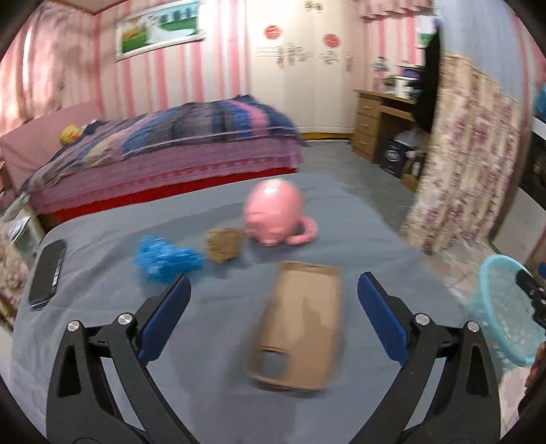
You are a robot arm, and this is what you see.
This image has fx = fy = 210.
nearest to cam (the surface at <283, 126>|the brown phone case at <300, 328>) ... brown phone case at <300, 328>
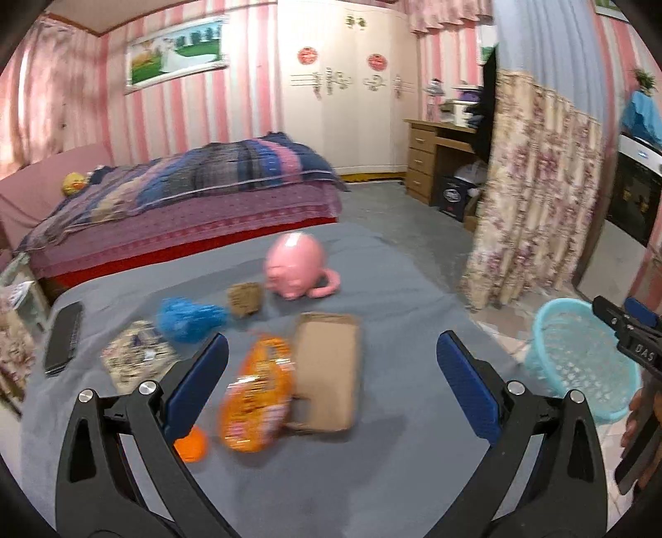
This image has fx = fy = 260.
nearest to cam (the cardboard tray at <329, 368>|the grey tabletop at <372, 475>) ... grey tabletop
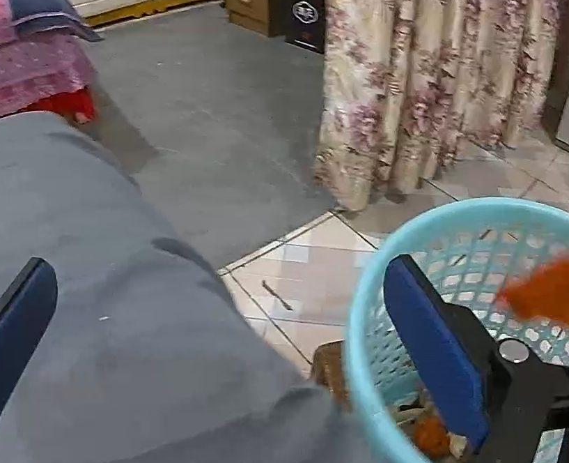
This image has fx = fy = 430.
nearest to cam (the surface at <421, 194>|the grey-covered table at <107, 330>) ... grey-covered table at <107, 330>
